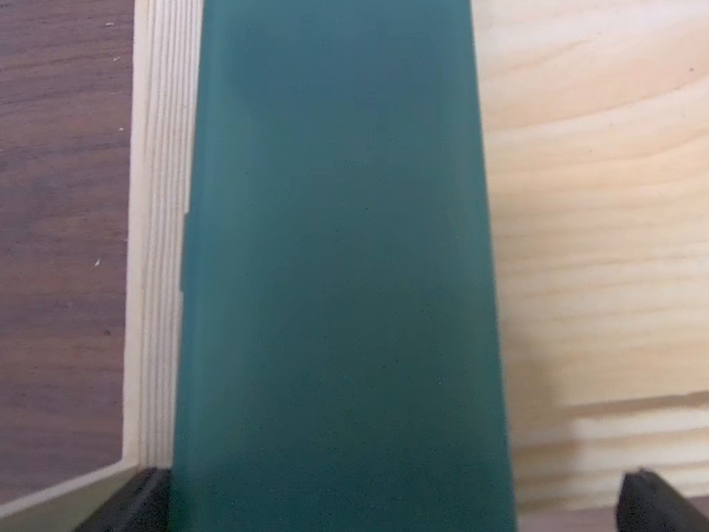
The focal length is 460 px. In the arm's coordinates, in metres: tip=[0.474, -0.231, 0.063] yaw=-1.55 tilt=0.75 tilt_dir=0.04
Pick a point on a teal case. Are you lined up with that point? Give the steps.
Teal case: at (341, 482)
Spot straight below the gripper: (399, 471)
Error right in the image ≈ -0.011 m
Error up in the image ≈ 0.000 m
Image right, in the arm's axes = (cos(yaw), sin(yaw)) = (cos(-1.55), sin(-1.55)) = (0.021, -1.000)
Image up, in the arm's axes = (-sin(yaw), cos(yaw)) = (1.000, 0.021)
Move = error right × image right + error up × image up = -0.011 × (0.021, -1.000) + 0.000 × (1.000, 0.021) = (0.000, 0.011) m
New position = tip + move = (0.474, -0.231) + (0.000, 0.011) = (0.474, -0.220) m
Distance to move = √(0.000² + 0.011²) = 0.011 m
Lined up (within 0.02 m)? 0.011 < 0.02, so yes
